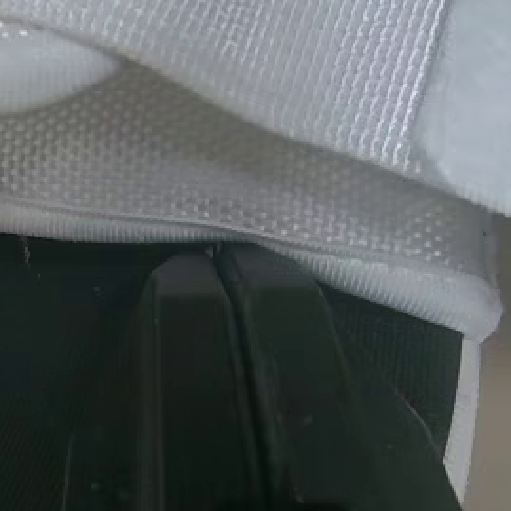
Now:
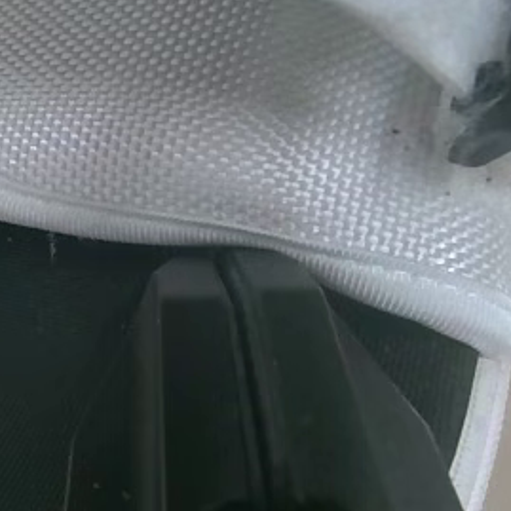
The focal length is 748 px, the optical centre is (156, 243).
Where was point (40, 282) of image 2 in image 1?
moved
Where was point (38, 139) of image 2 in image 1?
moved
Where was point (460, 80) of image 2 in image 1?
moved
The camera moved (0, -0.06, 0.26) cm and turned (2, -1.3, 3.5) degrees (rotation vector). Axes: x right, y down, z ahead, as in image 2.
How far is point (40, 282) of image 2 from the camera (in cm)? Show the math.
Same point in image 1: it moved, so can't triangulate
Estimated depth ≈ 10.2 cm
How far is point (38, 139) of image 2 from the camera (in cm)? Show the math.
Same point in image 1: it moved, so can't triangulate
Estimated depth ≈ 9.9 cm
